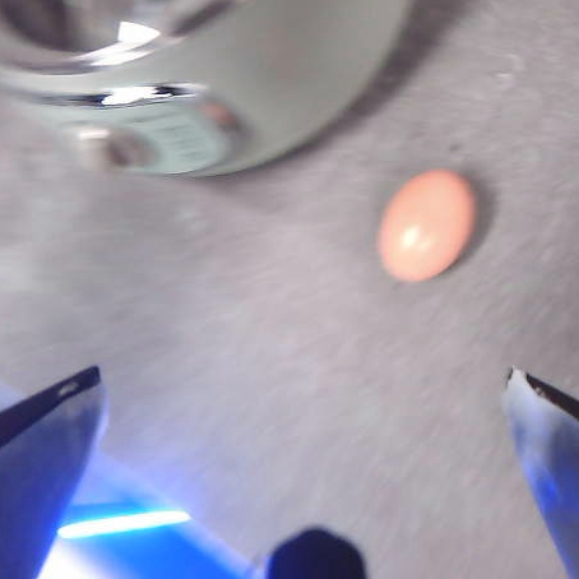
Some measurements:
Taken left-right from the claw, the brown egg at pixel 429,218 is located 6.1 centimeters right.
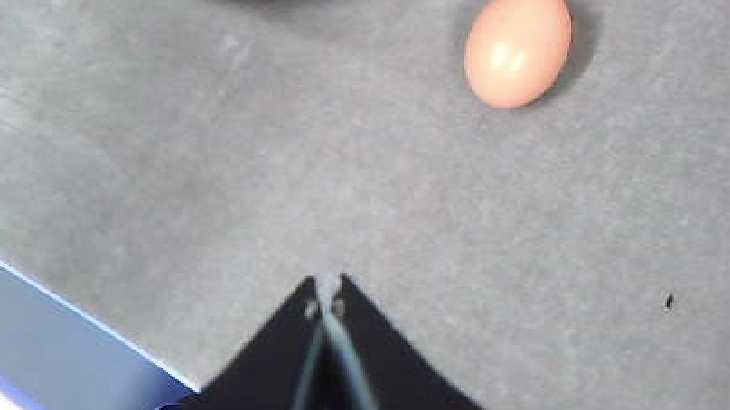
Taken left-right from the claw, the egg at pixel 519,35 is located 8.4 centimeters right.
